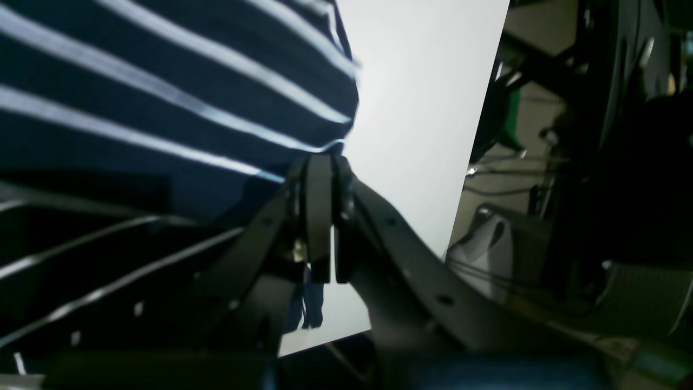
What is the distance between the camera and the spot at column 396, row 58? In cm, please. 25.4 cm
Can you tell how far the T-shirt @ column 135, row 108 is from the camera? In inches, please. 5.3 in
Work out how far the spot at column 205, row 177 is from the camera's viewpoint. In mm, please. 157 mm
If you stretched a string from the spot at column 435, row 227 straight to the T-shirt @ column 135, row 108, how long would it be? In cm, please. 29.9 cm
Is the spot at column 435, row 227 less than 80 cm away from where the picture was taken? yes
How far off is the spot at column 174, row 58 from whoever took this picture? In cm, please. 14.3 cm
